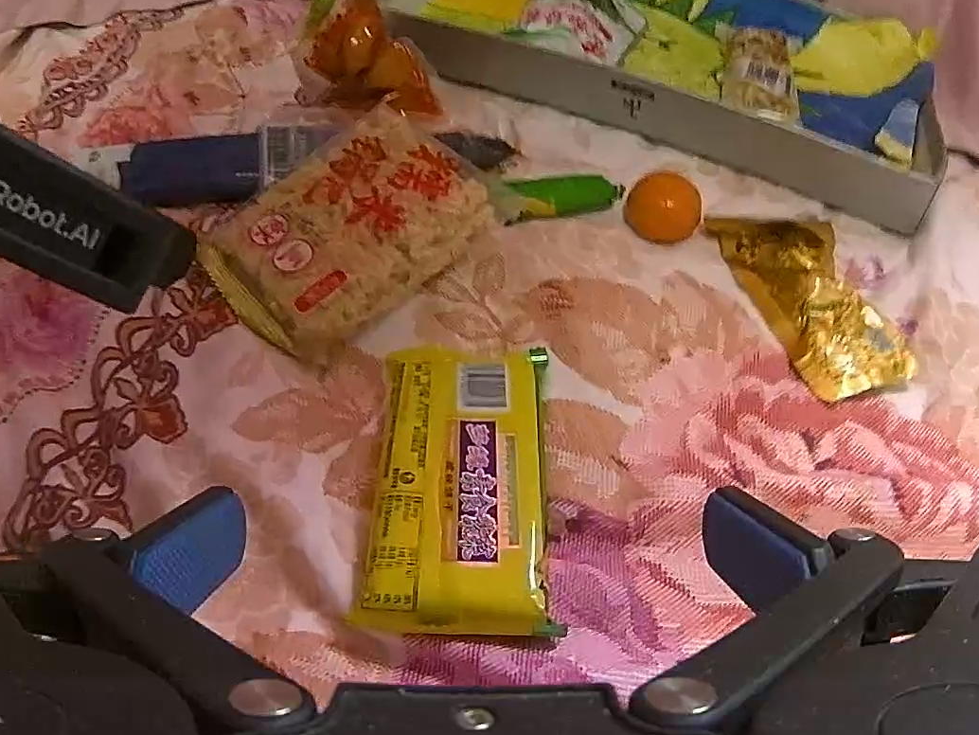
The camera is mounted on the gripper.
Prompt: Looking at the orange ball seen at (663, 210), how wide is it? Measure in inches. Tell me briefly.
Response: Something like 1.3 inches.

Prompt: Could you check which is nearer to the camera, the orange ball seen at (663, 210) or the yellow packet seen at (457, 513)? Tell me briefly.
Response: Should be the yellow packet.

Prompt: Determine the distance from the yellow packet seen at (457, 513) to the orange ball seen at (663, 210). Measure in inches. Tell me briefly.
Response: ~6.7 inches

